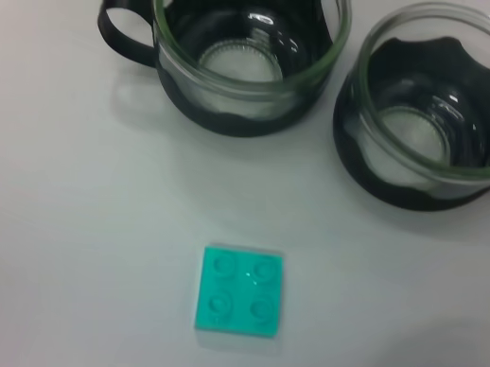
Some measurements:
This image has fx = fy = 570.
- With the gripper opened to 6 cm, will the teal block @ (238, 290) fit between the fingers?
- yes
